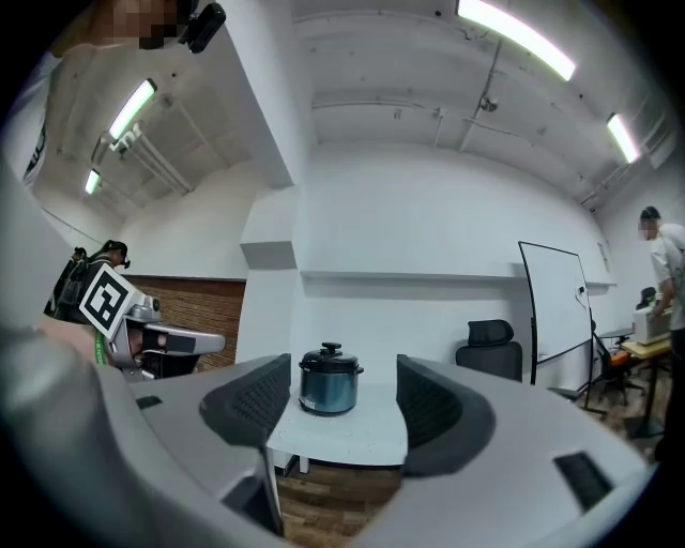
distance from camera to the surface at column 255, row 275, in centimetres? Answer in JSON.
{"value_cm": 108.3}
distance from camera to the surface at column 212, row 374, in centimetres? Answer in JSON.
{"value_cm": 4.8}
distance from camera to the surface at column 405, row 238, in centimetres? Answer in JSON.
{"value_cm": 108.1}
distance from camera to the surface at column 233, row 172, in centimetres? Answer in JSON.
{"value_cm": 165.3}
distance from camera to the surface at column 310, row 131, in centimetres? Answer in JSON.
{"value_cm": 130.8}
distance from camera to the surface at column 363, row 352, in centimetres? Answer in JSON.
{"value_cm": 102.9}
